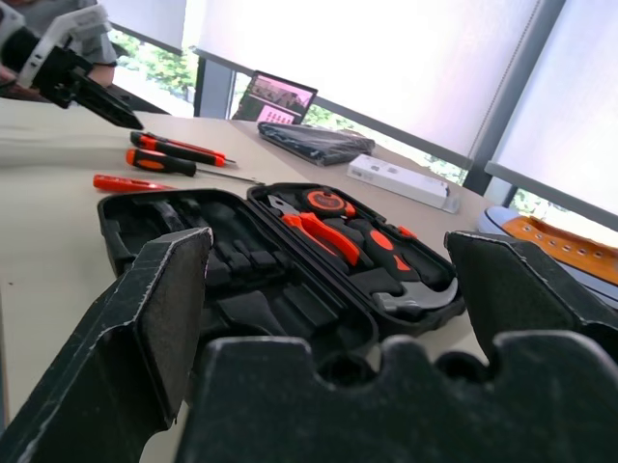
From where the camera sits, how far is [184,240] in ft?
0.276

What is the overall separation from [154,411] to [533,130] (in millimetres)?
905

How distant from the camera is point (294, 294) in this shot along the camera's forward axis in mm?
298

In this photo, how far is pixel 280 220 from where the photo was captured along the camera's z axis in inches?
14.87

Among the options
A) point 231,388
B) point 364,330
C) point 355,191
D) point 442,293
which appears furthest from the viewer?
point 355,191

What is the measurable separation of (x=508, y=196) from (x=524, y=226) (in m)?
0.411

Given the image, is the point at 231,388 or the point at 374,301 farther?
the point at 374,301

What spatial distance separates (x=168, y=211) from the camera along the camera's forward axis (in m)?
0.356

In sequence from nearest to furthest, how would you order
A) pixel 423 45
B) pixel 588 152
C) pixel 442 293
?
pixel 442 293
pixel 588 152
pixel 423 45

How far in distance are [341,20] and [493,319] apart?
116.4 cm

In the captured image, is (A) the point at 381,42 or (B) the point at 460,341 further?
(A) the point at 381,42

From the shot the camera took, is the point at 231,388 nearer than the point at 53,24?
Yes

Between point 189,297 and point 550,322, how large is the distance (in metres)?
0.069

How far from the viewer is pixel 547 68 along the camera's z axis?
0.755 metres

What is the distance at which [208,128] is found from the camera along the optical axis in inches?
29.56

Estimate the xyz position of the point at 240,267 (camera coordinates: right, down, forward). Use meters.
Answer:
(-0.051, 0.029, 0.304)

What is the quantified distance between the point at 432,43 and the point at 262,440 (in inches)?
39.84

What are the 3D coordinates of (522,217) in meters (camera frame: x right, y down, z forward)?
(0.294, -0.018, 0.510)

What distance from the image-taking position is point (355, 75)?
1050mm

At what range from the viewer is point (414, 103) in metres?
0.931

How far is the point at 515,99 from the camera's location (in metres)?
0.798

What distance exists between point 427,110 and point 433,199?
0.378 meters

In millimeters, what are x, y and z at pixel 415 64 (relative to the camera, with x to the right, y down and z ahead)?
(268, -405, 919)
